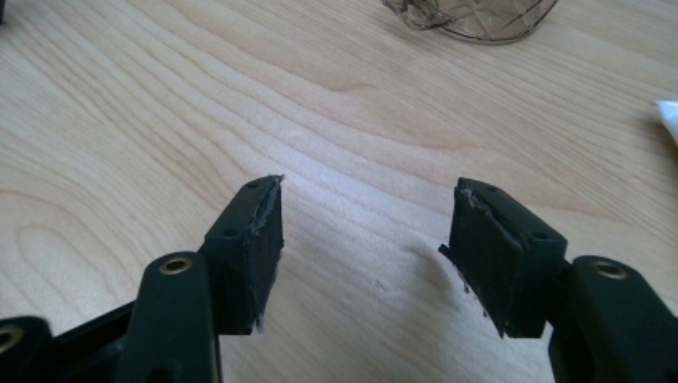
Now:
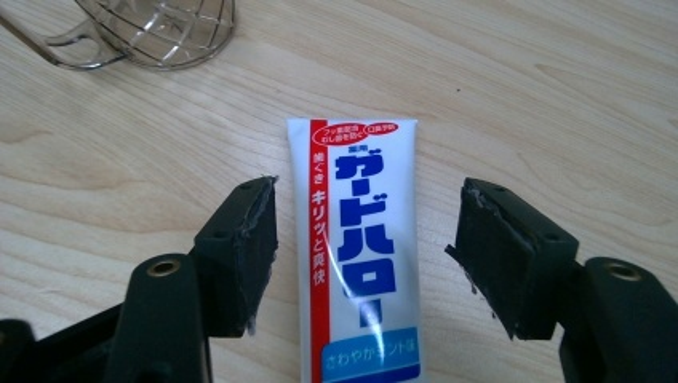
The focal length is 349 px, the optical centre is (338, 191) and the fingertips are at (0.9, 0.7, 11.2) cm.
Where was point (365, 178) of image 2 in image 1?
out of view
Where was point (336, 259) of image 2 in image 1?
out of view
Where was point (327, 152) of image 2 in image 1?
out of view
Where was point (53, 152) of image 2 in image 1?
[382, 105]
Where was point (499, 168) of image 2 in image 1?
out of view
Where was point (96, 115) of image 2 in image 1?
[418, 76]
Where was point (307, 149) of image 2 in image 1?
out of view
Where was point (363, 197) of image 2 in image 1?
out of view
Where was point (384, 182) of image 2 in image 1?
out of view
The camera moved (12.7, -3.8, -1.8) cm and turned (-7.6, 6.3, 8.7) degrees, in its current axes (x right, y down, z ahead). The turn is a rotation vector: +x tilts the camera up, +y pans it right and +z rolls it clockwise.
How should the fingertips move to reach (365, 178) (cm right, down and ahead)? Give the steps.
Match in image 1: out of view, so can't triangulate
Depth ≈ 13.8 cm
Right of the camera = (x - centre x) · depth / focal length = (365 - 338) · 13.8 / 349 = 1.1 cm
Down from the camera = (y - centre y) · depth / focal length = (178 - 191) · 13.8 / 349 = -0.5 cm
From the fingertips = (right, down, depth) - fingertips = (1.1, -0.5, 13.8) - (0.9, 0.7, 11.2) = (0.2, -1.2, 2.6) cm
Would the fingertips close on that exact spot? no
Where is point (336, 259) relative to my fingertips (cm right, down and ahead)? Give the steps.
Match in image 1: out of view, so can't triangulate
Depth ≈ 11.8 cm
Right of the camera = (x - centre x) · depth / focal length = (336 - 338) · 11.8 / 349 = -0.1 cm
Down from the camera = (y - centre y) · depth / focal length = (259 - 191) · 11.8 / 349 = 2.3 cm
From the fingertips = (right, down, depth) - fingertips = (-0.1, 2.3, 11.8) - (0.9, 0.7, 11.2) = (-1.0, 1.6, 0.6) cm
Would the fingertips close on that exact spot? maybe
